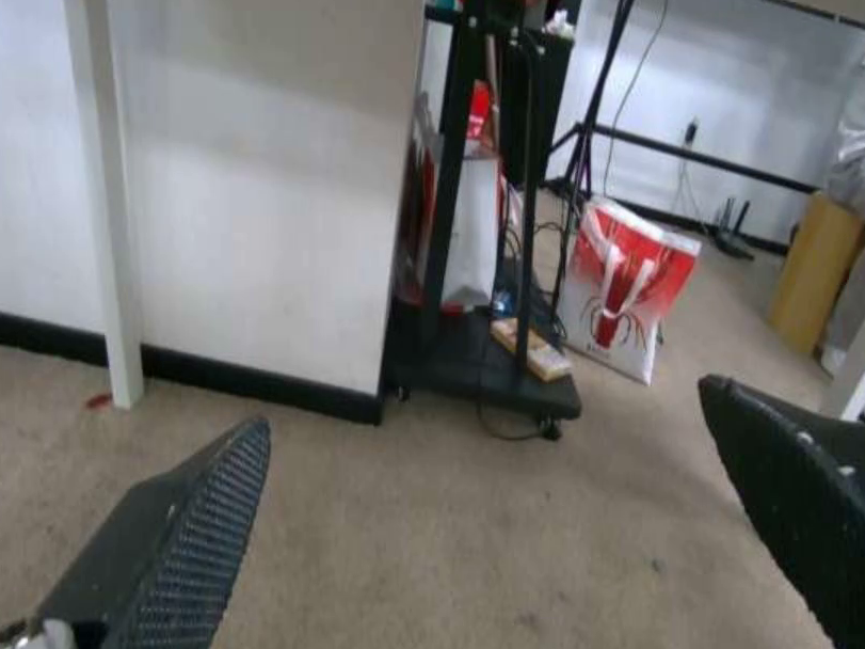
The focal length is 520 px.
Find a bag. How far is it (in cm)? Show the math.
Pixel: (627, 271)
Endpoints: (567, 269), (670, 307)
Size in the image = √((670 - 567)² + (307 - 269)²) = 110 px
Real size ≈ 26.4 cm
Distance from the camera = focal length · real size / size in the image = 520 · 26.4 / 110 = 124.8 cm
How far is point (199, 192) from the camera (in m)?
0.829
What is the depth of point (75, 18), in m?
0.647
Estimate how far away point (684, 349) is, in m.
1.612
